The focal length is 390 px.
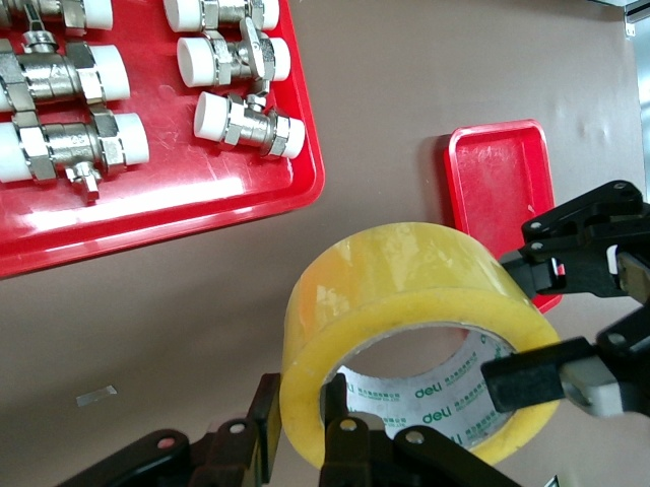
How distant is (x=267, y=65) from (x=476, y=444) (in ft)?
1.17

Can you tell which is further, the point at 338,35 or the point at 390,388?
the point at 338,35

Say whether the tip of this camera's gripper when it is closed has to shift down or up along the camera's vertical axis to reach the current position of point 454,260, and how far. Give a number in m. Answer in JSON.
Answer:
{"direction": "up", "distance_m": 0.058}

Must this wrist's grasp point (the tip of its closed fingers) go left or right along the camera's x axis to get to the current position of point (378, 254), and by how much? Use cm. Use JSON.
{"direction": "right", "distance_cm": 3.0}

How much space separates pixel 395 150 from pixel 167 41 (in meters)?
0.30

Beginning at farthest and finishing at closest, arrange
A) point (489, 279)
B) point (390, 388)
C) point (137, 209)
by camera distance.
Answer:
point (137, 209) → point (390, 388) → point (489, 279)

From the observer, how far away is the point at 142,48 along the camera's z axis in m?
0.36

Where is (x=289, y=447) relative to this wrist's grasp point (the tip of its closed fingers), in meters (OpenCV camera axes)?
(-0.033, 0.164, 0.277)

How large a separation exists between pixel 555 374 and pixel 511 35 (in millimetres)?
746

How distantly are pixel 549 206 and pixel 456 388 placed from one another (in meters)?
0.66

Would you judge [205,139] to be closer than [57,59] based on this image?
No

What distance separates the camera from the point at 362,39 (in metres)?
0.51

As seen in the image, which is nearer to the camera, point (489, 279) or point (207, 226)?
point (489, 279)

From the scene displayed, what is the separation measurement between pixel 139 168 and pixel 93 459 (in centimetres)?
25.7

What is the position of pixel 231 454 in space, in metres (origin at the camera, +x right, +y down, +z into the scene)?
(-0.026, 0.054, 0.103)

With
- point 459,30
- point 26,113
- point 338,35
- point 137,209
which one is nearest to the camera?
point 26,113

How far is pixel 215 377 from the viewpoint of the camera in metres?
0.40

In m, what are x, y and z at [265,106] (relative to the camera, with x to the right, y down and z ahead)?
(-0.066, -0.150, 0.415)

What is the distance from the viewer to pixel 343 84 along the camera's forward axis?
491 mm

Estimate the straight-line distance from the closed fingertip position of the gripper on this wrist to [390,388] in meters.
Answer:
0.06

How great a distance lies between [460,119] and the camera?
618 mm

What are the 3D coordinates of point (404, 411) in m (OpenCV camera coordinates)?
(0.038, 0.082, 0.197)

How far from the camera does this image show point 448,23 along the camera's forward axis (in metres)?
0.60

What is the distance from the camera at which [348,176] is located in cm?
49.3

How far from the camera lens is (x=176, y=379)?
0.38 metres

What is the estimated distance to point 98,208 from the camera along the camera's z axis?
33.9 centimetres

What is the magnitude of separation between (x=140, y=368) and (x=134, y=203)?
0.15 m
